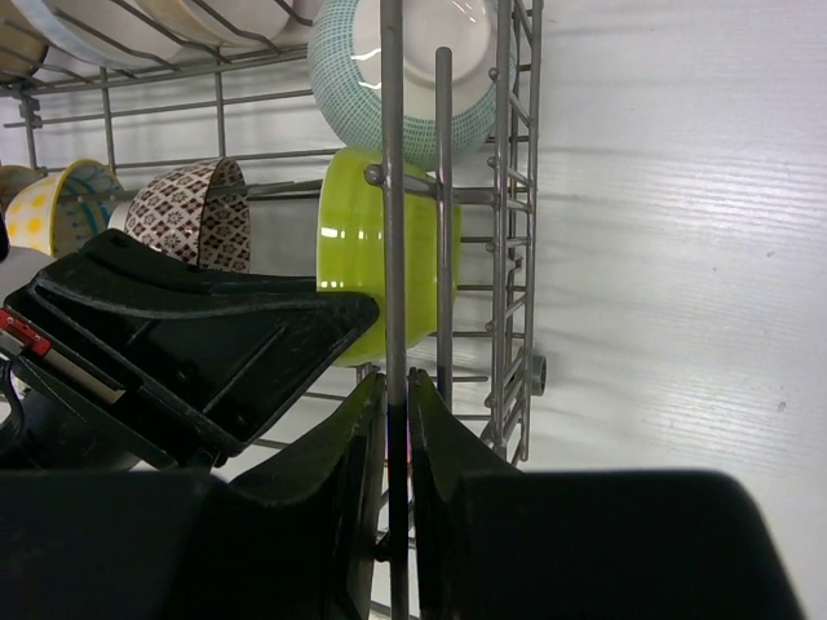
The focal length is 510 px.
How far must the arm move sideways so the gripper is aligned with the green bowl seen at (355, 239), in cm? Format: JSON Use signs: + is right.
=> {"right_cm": -1.8}
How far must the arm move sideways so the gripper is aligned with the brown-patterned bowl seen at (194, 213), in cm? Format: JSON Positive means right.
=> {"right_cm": -10.7}
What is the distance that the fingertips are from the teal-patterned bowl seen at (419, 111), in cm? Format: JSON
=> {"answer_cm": 14.3}
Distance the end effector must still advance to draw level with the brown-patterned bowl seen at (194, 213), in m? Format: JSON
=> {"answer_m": 0.126}
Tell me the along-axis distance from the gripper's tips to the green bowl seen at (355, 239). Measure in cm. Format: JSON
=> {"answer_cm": 7.1}
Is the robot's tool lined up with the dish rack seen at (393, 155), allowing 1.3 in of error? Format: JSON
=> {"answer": false}
